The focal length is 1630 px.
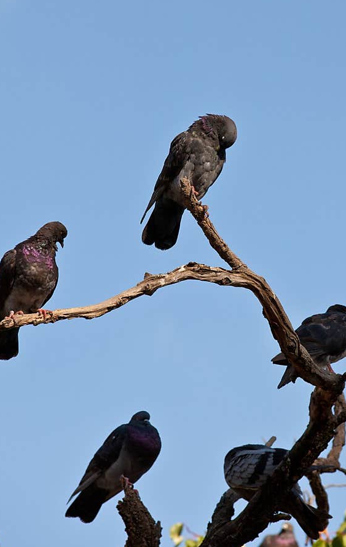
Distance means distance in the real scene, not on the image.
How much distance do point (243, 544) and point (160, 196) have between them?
447cm

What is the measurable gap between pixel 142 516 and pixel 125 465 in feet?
10.8

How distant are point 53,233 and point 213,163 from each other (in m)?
1.67

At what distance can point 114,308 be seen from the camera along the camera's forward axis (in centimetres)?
919

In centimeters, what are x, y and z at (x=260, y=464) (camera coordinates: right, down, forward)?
(64, 140, 1200)

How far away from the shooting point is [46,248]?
47.6ft

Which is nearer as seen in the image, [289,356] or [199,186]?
[289,356]

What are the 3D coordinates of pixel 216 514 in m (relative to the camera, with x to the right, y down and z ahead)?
(0.34, 1.87, 12.69)

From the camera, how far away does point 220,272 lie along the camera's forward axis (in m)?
10.1

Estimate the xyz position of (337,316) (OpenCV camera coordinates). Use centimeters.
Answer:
(139, 36, 1378)

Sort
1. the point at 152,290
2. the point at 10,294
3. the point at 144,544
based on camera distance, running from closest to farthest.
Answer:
the point at 152,290 < the point at 144,544 < the point at 10,294

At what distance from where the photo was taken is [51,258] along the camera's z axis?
568 inches

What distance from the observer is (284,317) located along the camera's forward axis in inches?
414

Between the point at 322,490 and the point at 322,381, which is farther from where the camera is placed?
the point at 322,490

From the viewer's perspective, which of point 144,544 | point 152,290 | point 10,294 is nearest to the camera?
point 152,290

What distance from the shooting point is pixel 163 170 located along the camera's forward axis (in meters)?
15.4

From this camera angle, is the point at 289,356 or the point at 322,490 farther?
the point at 322,490

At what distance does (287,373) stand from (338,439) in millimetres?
3014

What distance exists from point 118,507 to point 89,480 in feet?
10.3

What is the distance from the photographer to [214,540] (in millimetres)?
11867

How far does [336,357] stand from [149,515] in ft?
8.37

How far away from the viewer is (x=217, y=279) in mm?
10110

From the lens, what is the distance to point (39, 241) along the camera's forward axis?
47.7 feet
